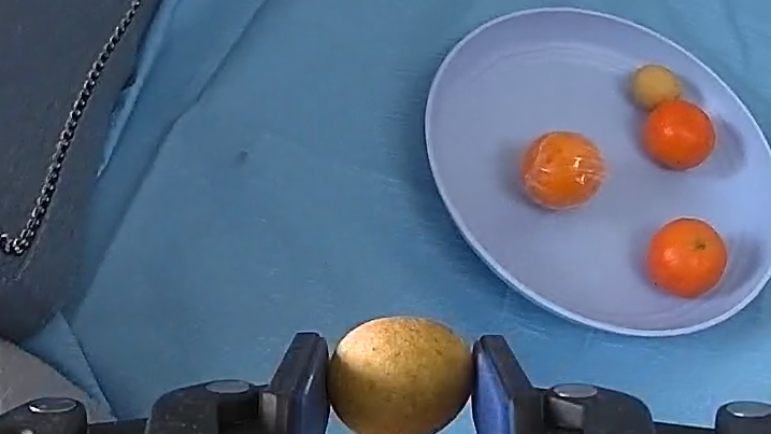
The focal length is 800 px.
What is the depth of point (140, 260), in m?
0.331
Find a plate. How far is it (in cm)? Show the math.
Position in the image: (482, 130)
Opposite edges: (441, 64), (767, 281)
Size in pixels = √((767 - 441)² + (281 - 64)²) = 392 px
Real size ≈ 19.4 cm
Distance from the camera = focal length × real size / size in pixels = 800 × 19.4 / 392 = 39.6 cm
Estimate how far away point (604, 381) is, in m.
0.335
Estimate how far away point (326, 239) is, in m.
0.353
